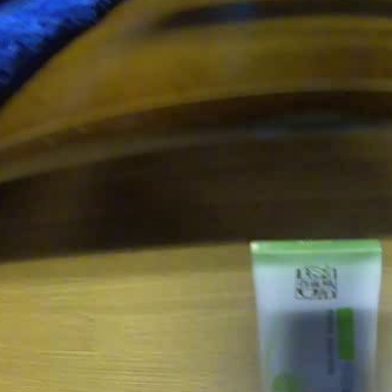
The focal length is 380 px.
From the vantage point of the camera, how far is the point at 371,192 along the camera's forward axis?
16.7 centimetres

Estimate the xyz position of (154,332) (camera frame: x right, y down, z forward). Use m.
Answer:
(-0.022, 0.069, 0.167)

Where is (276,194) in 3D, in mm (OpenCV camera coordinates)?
(38, -1, 181)

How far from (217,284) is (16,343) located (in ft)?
0.416

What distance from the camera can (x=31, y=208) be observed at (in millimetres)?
237

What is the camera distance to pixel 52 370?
6.80 inches

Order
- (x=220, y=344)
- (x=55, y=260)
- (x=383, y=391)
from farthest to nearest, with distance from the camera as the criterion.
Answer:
(x=55, y=260) > (x=220, y=344) > (x=383, y=391)

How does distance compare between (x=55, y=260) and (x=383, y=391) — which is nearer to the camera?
(x=383, y=391)

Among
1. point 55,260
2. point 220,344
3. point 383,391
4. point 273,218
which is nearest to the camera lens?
point 383,391

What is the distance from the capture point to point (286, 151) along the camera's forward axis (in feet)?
0.633

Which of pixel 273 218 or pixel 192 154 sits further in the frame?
pixel 192 154

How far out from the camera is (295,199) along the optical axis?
177mm

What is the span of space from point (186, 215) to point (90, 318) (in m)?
0.075

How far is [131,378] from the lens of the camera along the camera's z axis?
0.519ft

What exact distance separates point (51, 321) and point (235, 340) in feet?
0.343

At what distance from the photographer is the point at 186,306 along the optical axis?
0.551ft

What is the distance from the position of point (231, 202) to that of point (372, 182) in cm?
6.8

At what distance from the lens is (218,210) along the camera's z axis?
0.186 m

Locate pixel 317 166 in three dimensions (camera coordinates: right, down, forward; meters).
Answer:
(0.058, -0.018, 0.183)

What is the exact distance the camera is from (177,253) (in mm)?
182

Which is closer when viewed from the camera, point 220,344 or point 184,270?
point 220,344

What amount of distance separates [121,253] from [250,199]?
71 mm

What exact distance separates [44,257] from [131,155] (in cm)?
8.2
